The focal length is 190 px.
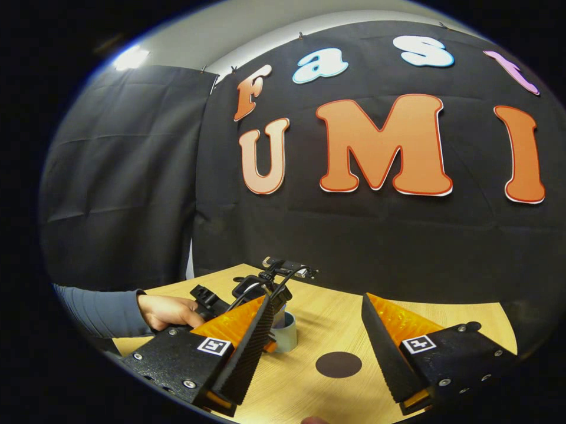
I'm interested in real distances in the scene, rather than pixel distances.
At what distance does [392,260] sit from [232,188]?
31.06 inches

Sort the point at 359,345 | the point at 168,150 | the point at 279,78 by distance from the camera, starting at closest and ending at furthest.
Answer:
the point at 359,345, the point at 279,78, the point at 168,150

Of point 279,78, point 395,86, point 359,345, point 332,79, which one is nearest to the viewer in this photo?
point 359,345

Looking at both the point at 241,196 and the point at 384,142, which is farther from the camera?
the point at 241,196

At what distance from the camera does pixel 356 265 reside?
0.53 meters

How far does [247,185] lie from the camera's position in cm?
83.2

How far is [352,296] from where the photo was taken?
0.54 m

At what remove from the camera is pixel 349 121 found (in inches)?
18.52

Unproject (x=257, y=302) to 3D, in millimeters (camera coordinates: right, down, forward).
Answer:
(-22, 79, 132)

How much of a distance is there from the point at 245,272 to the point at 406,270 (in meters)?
0.67

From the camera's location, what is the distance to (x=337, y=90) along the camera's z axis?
493 mm

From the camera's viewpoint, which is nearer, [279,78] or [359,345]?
[359,345]

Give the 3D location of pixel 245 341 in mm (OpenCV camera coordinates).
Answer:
(-24, 78, 79)

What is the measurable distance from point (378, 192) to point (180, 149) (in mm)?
1030

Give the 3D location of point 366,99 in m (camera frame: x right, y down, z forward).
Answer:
(0.229, -0.389, 0.431)

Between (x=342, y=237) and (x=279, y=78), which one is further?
(x=279, y=78)

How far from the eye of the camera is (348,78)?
18.09 inches

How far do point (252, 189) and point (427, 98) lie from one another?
752 millimetres

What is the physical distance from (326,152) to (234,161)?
1.746 ft

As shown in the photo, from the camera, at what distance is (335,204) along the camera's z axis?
0.55m

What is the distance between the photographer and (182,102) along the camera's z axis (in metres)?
0.89

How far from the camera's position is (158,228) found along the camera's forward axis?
836 mm

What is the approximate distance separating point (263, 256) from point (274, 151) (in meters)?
0.50
